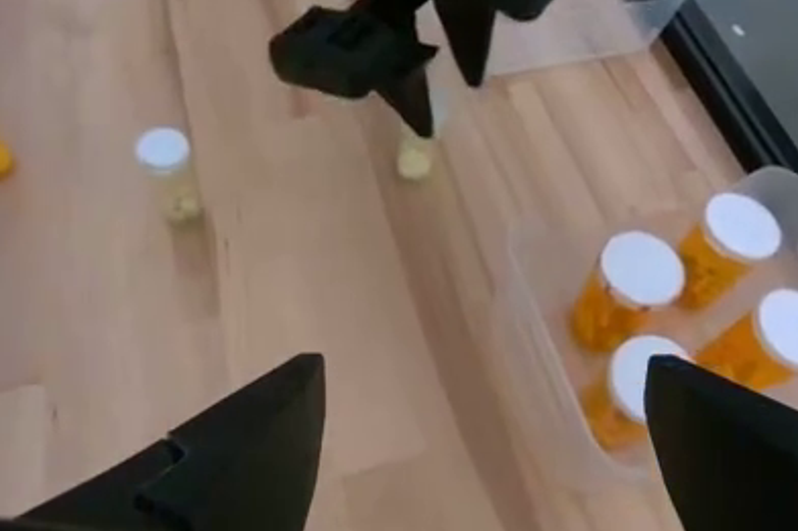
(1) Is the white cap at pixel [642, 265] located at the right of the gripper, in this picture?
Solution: yes
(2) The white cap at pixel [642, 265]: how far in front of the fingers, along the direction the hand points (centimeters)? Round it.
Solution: around 23 cm
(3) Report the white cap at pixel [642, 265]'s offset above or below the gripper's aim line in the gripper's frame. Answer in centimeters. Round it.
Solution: 6 cm down
